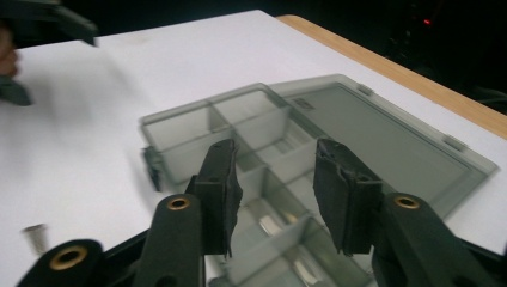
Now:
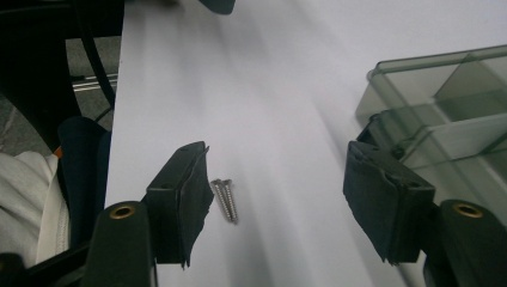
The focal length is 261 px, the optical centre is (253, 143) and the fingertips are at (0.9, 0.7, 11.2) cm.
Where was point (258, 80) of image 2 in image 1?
[80, 142]
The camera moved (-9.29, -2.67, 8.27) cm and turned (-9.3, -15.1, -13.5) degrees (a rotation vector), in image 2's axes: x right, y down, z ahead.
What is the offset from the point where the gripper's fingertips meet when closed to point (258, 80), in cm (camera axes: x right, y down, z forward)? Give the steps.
In image 1: (80, 142)
Lens distortion: small
Corrected for the turn = (80, 142) rotated by (9.3, 15.1, 13.5) degrees = (172, 73)
Shift in x = 172 − 258 = -86 px
Pixels from centre = 172 − 253 = -81 px
Depth = (focal length × move right − pixels from centre × move ahead) ÷ shift = (261 × (-9.29) − (-81) × 8.27) ÷ (-86) = (-2424.69 − (-669.87)) ÷ (-86) = -1754.82 ÷ (-86) = 20.4 cm
Right of the camera = (x − centre x) × depth ÷ focal length = (258 − 253) × 20.4 ÷ 261 = 0.4 cm
Down from the camera = (y − centre y) × depth ÷ focal length = (80 − 143) × 20.4 ÷ 261 = -4.9 cm
Offset = (right, down, depth) − fingertips = (0.4, -4.9, 20.4) − (0.9, 0.7, 11.2) = (-0.5, -5.6, 9.2) cm
Between the fingers? no
